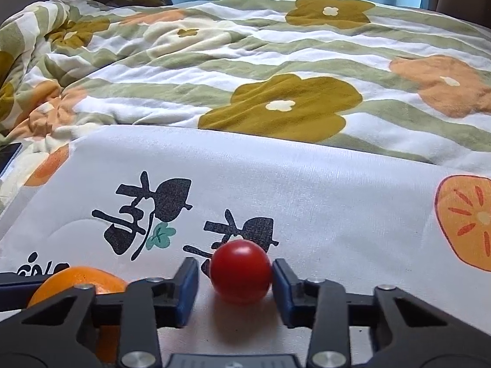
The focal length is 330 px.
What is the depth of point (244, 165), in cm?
23.0
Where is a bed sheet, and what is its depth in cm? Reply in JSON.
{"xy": [417, 85], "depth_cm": 57.1}
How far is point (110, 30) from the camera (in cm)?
91.9
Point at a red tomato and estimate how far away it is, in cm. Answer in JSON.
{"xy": [238, 268], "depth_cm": 14.8}
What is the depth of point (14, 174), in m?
0.56
